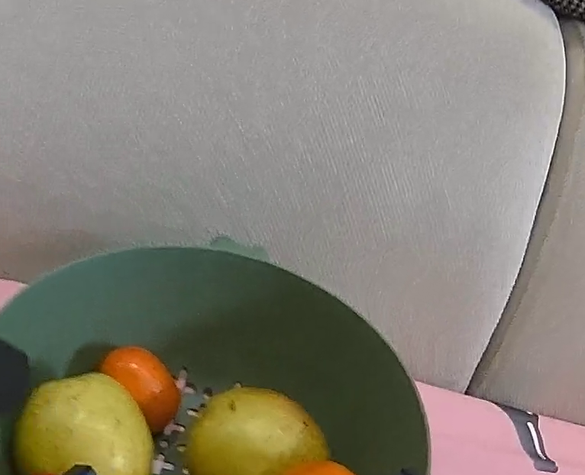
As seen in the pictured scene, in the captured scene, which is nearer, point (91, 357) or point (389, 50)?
point (91, 357)

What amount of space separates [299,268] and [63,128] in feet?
0.605

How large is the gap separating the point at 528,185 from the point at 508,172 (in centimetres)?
1.9

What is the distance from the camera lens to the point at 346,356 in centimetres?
29.2

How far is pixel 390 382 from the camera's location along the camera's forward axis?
26.8 cm

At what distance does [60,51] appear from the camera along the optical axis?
1.138 feet

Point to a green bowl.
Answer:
[242, 300]

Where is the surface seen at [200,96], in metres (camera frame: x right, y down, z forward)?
(-0.057, -0.092, 0.357)

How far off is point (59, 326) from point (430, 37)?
0.295 m

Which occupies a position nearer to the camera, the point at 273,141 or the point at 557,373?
the point at 273,141

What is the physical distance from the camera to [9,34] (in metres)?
0.343

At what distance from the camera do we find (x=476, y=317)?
399mm

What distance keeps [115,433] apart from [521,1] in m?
0.401

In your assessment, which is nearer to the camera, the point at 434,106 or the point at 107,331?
the point at 107,331

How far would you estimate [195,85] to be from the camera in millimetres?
356

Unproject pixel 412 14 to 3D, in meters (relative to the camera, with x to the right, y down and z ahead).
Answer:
(0.082, -0.155, 0.365)

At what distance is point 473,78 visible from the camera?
1.213 feet

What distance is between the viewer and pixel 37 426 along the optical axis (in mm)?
212
